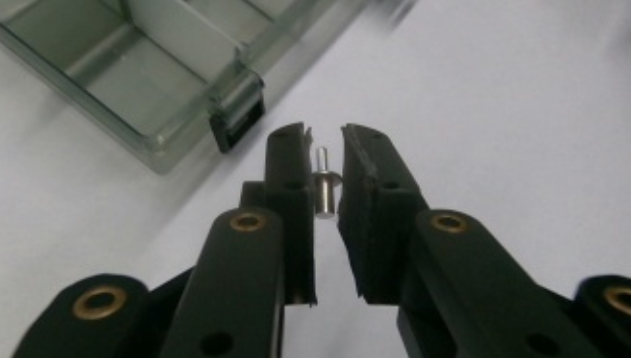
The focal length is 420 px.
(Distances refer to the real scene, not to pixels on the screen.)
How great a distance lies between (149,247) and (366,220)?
108mm

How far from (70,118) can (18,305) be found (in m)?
0.08

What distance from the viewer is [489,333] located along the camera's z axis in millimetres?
55

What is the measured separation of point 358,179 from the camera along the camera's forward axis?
9.9 cm

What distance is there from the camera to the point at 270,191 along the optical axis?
3.47 inches

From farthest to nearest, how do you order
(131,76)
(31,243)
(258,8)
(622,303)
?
(258,8)
(131,76)
(31,243)
(622,303)

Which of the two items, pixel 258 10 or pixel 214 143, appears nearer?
pixel 214 143

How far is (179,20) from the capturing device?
16.3cm

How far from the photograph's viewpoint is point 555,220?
0.21 meters

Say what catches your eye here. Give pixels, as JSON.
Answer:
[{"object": "small silver metal pin", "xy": [324, 187]}]

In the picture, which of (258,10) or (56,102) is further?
(258,10)

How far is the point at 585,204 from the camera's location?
0.22 metres

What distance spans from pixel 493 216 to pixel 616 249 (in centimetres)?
6.9

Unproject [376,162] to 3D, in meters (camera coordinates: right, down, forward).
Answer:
(0.014, -0.004, 0.099)

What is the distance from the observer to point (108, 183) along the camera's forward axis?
16.8 cm

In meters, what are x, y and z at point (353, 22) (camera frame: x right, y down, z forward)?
(0.019, -0.081, 0.221)

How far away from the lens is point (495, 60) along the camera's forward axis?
23.4 centimetres

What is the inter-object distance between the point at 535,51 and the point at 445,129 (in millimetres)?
82
